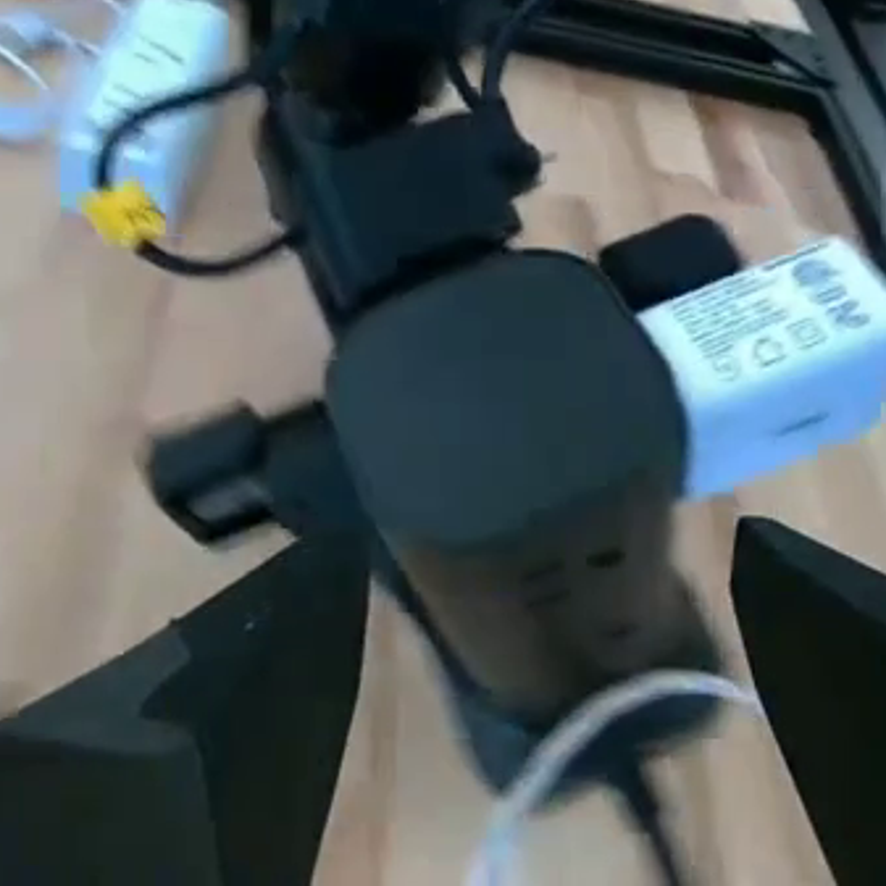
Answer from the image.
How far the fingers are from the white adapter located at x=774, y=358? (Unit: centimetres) 6.6 centimetres
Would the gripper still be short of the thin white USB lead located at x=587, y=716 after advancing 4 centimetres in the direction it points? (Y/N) Y
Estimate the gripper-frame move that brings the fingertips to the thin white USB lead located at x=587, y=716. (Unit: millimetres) right: 17 millimetres / down: 90 millimetres / forward: 74 millimetres
